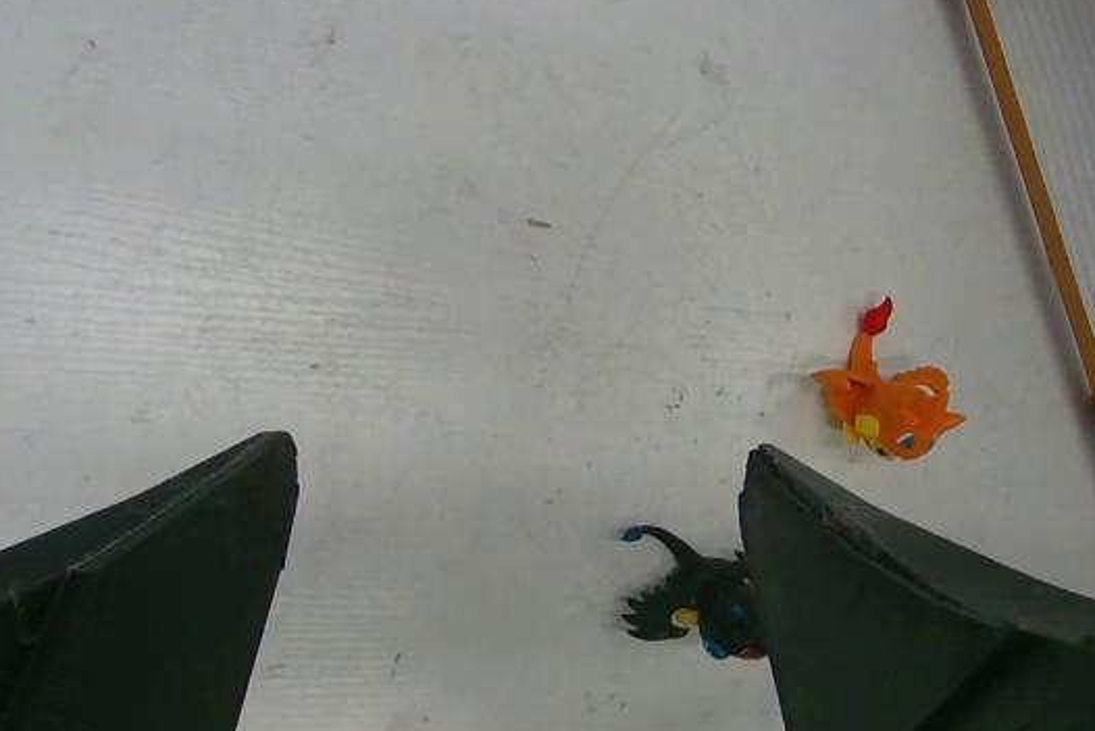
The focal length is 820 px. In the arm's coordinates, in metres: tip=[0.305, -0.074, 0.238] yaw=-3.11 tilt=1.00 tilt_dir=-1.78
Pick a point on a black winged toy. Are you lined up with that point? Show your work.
Black winged toy: pixel (706, 594)
Spot straight below the gripper: (361, 437)
Gap right in the picture ~ 0.155 m
Gap up in the picture ~ -0.072 m
Picture right, in the arm's axes = (cos(yaw), sin(yaw)) = (cos(-3.11), sin(-3.11)) = (-1.000, -0.032)
Picture up, in the arm's axes = (-sin(yaw), cos(yaw)) = (0.032, -1.000)
Move = gap right * picture right + gap up * picture up = 0.155 * (-1.000, -0.032) + (-0.072) * (0.032, -1.000) = (-0.157, 0.067) m
Goal = tip + move = (0.305, -0.074) + (-0.157, 0.067) = (0.148, -0.007) m
Length of the move = sqrt((-0.157)**2 + 0.067**2) = 0.171 m
Lined up (within 0.02 m)? 0.171 >= 0.02, so no
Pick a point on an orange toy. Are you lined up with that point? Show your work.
Orange toy: pixel (896, 417)
Spot straight below the gripper: (361, 437)
Gap right in the picture ~ 0.245 m
Gap up in the picture ~ 0.010 m
Picture right, in the arm's axes = (cos(yaw), sin(yaw)) = (cos(-3.11), sin(-3.11)) = (-1.000, -0.032)
Picture up, in the arm's axes = (-sin(yaw), cos(yaw)) = (0.032, -1.000)
Move = gap right * picture right + gap up * picture up = 0.245 * (-1.000, -0.032) + 0.010 * (0.032, -1.000) = (-0.245, -0.018) m
Goal = tip + move = (0.305, -0.074) + (-0.245, -0.018) = (0.060, -0.092) m
Length of the move = sqrt((-0.245)**2 + (-0.018)**2) = 0.246 m
Lined up (within 0.02 m)? 0.246 >= 0.02, so no
